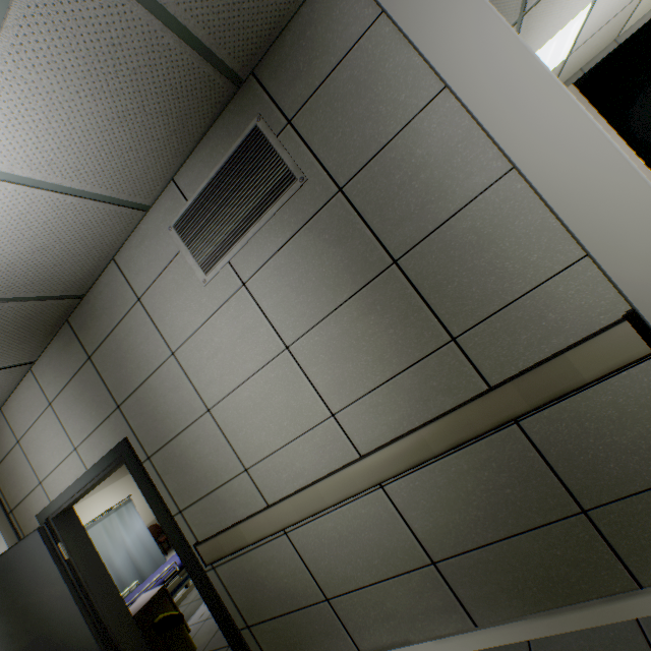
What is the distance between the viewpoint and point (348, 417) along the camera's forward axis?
1896 mm

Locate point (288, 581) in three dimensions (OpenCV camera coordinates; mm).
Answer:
(-255, 1756, 2234)

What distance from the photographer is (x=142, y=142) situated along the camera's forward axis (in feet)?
5.86

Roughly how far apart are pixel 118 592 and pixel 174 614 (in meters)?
0.70

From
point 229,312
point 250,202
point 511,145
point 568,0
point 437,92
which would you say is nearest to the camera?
point 511,145

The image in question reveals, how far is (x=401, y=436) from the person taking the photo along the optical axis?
1739 mm

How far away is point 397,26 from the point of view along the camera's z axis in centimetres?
151

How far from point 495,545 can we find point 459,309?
1.23 m

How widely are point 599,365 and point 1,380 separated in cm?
438

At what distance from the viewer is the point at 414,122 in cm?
156

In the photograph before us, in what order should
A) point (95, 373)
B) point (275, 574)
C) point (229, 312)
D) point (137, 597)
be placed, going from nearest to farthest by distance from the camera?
point (229, 312), point (275, 574), point (95, 373), point (137, 597)

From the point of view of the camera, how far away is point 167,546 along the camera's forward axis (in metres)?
9.95

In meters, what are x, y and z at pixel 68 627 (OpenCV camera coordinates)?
(-2.48, 2.91, 3.14)

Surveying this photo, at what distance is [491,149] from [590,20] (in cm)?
438

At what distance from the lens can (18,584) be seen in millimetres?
3250

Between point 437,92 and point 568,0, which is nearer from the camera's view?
point 437,92

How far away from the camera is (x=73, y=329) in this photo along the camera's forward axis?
276 centimetres

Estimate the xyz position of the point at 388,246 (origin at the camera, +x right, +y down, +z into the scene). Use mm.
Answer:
(323, -407, 1681)

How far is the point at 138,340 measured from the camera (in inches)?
97.4

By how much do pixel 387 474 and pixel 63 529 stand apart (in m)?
3.60

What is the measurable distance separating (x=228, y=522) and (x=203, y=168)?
2.45 m

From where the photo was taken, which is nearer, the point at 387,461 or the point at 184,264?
the point at 387,461

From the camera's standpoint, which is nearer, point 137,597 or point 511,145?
point 511,145
